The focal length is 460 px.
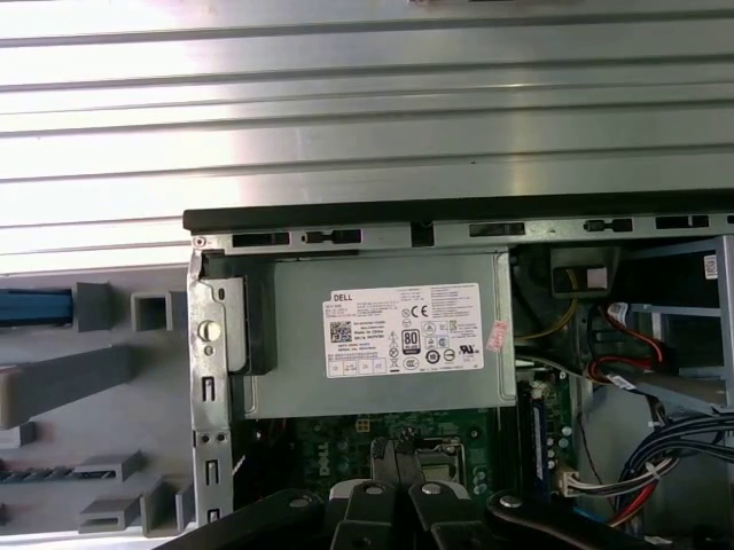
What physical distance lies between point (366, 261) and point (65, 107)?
329mm

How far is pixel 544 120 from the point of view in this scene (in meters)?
0.386

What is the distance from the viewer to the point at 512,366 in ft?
0.731

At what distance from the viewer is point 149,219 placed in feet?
1.241

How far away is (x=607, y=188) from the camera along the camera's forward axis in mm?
385

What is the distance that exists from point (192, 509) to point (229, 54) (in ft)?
1.216

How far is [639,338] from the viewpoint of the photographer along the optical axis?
29.8 centimetres

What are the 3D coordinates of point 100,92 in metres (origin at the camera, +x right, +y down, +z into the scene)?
(-0.226, -0.159, 0.380)

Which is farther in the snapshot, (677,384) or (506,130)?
(506,130)

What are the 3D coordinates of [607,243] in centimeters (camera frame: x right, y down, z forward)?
(11.9, -1.8, 22.3)

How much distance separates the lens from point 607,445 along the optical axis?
36.7 centimetres

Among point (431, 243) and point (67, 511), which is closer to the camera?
point (431, 243)

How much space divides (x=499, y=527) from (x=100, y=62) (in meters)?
0.449

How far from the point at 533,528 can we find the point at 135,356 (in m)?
0.357

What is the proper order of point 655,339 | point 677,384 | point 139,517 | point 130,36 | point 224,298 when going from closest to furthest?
point 224,298 < point 677,384 < point 655,339 < point 139,517 < point 130,36

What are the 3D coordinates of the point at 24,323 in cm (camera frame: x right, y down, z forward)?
(-22.2, 2.8, 29.0)

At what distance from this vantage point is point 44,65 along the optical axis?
1.244 feet

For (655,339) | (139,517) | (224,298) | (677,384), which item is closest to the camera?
(224,298)

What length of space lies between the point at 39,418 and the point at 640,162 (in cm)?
54.7

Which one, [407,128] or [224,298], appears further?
[407,128]

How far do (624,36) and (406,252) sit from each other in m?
0.330

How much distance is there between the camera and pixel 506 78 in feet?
1.269

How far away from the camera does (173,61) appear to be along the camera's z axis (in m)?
0.381
